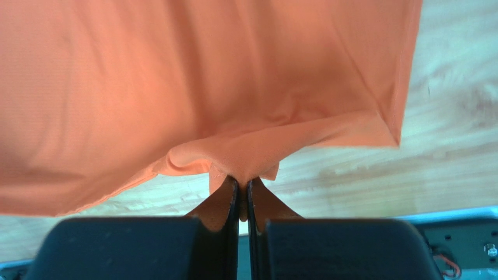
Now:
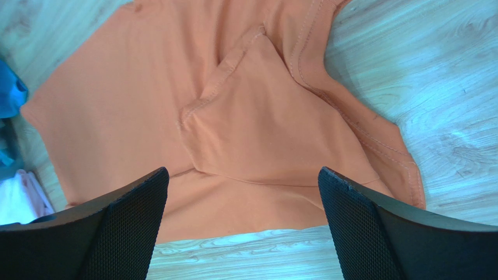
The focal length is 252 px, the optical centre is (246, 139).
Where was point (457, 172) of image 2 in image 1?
[473, 124]
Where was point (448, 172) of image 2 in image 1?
[464, 125]
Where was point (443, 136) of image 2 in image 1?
[475, 91]
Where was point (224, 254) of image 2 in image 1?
hidden
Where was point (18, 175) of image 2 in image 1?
out of view
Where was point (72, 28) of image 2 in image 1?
out of view
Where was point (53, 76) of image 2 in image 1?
out of view
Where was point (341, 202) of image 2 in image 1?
on the gripper
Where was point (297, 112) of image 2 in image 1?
[327, 55]
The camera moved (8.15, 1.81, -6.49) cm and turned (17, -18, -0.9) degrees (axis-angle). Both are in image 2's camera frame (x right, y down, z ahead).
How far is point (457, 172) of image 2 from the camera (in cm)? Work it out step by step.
Match in image 1: (473, 124)
Lens distortion: small
Corrected for the turn = (473, 124) rotated by (-17, 18, 0.9) degrees = (698, 219)
Parallax in x = 698 - 457 = 241 px
Pixels from centre = 698 - 246 = 452 px
Depth = (focal length × move right - pixels from centre × move ahead) / parallax = (252 × 8.15 - 452 × (-6.49)) / 241 = (2053.8 - (-2933.48)) / 241 = 4987.28 / 241 = 20.7 cm
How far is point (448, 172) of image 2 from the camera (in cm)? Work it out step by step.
Match in image 1: (464, 125)
Lens distortion: small
Corrected for the turn = (464, 125) rotated by (-17, 18, 0.9) degrees = (678, 219)
Parallax in x = 678 - 448 = 230 px
Pixels from centre = 678 - 246 = 432 px
Depth = (focal length × move right - pixels from centre × move ahead) / parallax = (252 × 8.15 - 432 × (-6.49)) / 230 = (2053.8 - (-2803.68)) / 230 = 4857.48 / 230 = 21.1 cm
